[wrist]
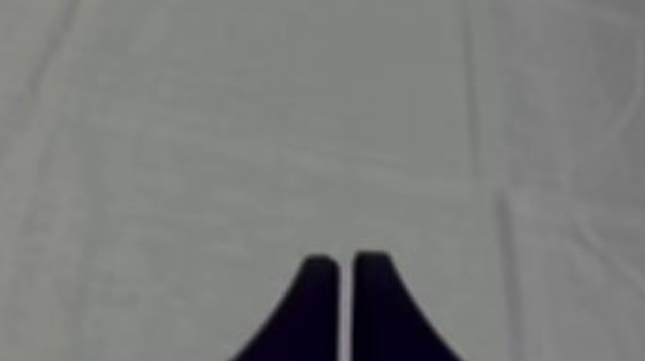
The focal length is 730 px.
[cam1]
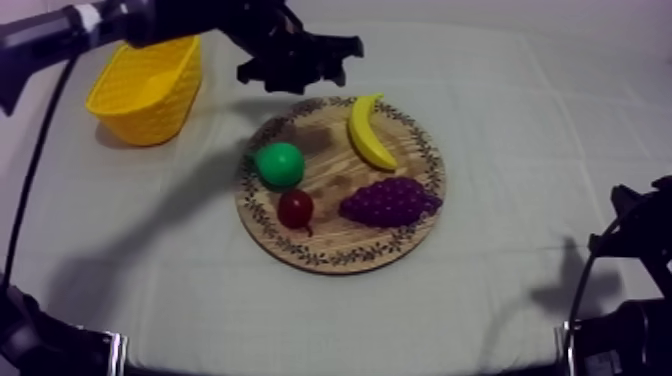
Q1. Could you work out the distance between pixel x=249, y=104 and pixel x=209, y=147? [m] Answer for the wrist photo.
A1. 0.035 m

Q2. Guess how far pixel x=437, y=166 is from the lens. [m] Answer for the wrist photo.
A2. 0.358 m

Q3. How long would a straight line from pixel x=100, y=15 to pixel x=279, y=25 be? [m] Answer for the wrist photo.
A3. 0.100 m

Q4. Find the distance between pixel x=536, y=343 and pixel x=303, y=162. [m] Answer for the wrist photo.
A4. 0.135 m

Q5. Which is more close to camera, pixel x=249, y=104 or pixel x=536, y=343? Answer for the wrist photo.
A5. Pixel x=536, y=343

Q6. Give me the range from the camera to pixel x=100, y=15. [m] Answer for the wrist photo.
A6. 0.383 m

